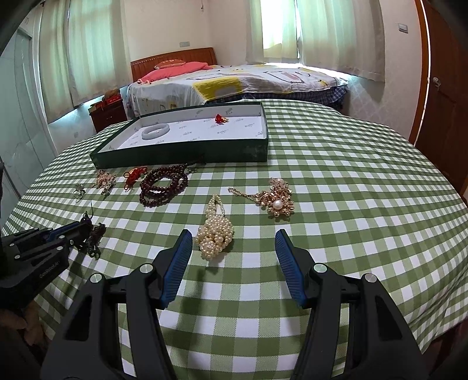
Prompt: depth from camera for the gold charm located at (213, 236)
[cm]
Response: 14.1 cm

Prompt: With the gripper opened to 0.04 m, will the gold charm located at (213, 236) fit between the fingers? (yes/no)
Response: Yes

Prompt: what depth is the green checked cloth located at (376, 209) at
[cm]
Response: 16.1 cm

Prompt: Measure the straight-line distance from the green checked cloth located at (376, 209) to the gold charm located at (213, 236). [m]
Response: 0.183 m

